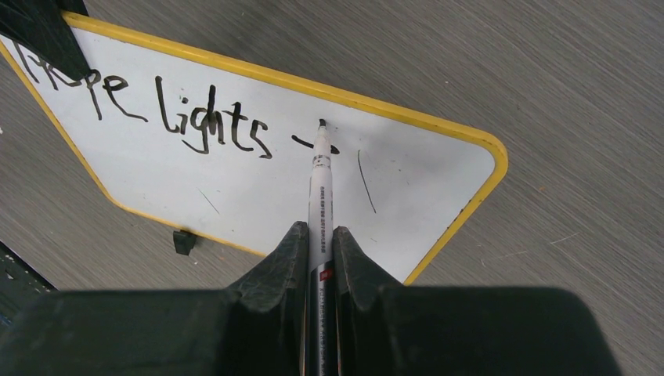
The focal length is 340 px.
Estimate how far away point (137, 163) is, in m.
0.270
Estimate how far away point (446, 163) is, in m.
0.189
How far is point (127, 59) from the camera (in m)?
0.191
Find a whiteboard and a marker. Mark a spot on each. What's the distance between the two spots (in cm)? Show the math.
Whiteboard: pixel (208, 175), depth ≈ 26.2 cm
Marker: pixel (319, 282), depth ≈ 11.1 cm
Gap in the image plane ≈ 9.9 cm
Depth gap = 26.2 − 11.1 = 15.1 cm
Straight-line distance = √(gap in the image plane² + depth gap²) = √(9.9² + 15.1²) = 18.1 cm
